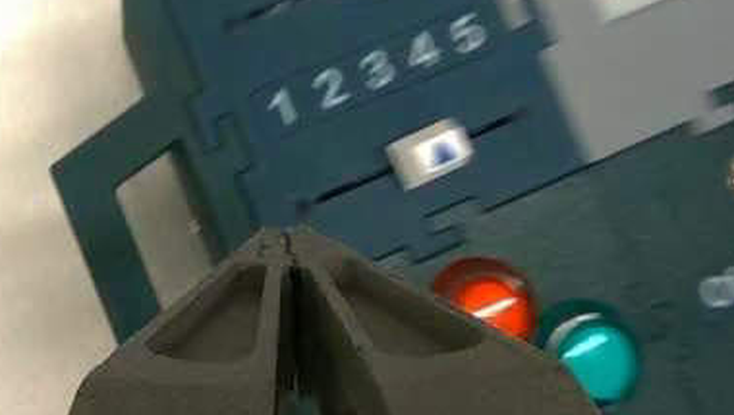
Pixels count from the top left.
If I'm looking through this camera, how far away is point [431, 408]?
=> 8.2 cm
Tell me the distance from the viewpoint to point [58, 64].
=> 30.1 cm
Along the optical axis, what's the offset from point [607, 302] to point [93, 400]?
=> -18.2 cm
